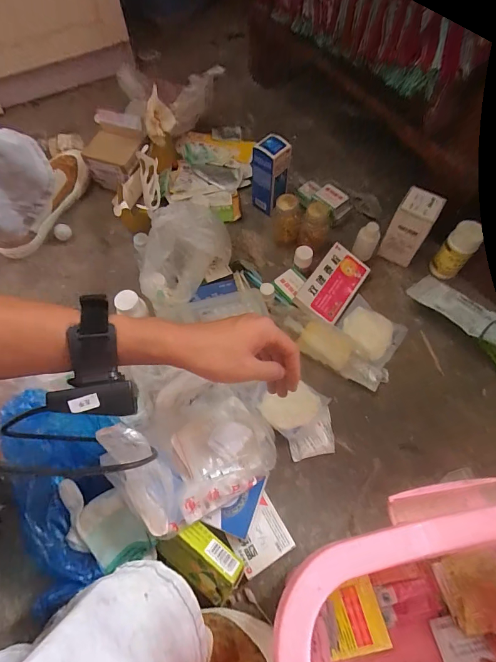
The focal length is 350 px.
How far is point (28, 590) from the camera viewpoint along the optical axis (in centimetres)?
43.9

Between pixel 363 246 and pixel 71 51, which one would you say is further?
pixel 71 51

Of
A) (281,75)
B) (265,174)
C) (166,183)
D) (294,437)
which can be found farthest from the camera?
(281,75)

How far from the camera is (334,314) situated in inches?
23.24

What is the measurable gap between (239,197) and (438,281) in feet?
1.363

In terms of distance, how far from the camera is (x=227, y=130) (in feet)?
2.739

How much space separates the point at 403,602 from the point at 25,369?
0.454 meters

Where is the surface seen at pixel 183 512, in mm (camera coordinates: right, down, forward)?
(-72, 205, 397)

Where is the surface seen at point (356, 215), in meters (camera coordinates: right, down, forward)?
(0.217, -0.230, 0.705)

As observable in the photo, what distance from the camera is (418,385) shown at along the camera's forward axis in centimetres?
55.9

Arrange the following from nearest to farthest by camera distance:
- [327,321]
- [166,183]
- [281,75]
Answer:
1. [327,321]
2. [166,183]
3. [281,75]

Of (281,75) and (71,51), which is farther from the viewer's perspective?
(71,51)

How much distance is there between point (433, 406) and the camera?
548 mm

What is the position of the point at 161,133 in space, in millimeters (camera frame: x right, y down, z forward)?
(-171, -389, 695)

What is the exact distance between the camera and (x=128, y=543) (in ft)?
1.391

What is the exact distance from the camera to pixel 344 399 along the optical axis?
539mm

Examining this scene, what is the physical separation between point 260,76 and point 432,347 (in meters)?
0.727

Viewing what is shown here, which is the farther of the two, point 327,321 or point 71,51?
point 71,51

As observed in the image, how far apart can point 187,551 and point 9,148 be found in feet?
1.883

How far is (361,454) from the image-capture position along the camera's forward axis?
19.81 inches

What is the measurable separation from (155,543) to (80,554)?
0.095m

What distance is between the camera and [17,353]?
26.9cm

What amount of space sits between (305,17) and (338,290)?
51.7 centimetres
